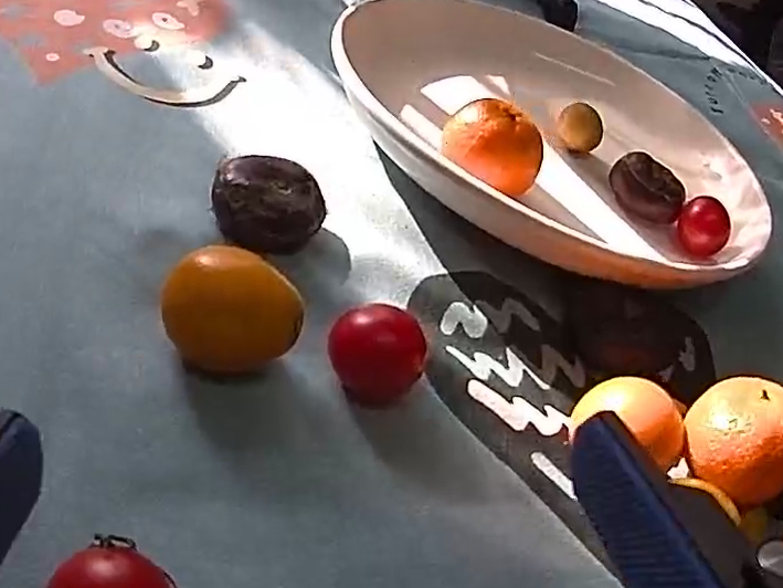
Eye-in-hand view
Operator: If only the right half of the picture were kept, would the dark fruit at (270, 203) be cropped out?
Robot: Yes.
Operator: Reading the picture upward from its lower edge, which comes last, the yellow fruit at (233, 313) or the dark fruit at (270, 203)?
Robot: The dark fruit.
